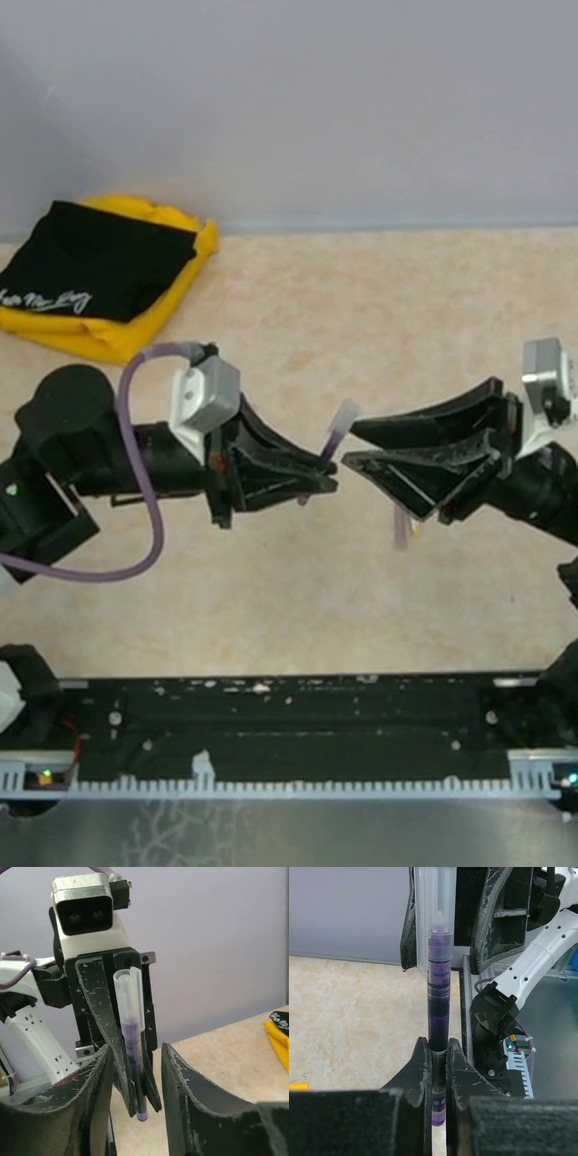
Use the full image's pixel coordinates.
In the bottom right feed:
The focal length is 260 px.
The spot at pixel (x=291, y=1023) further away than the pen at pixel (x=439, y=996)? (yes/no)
yes

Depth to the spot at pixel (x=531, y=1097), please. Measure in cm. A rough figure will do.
50 centimetres

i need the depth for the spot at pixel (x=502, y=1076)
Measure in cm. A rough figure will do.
52 centimetres

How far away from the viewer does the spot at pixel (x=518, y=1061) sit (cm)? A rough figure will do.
56 centimetres

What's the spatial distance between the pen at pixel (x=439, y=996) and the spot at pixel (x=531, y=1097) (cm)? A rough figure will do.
47 centimetres

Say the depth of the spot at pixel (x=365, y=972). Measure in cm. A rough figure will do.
72 centimetres

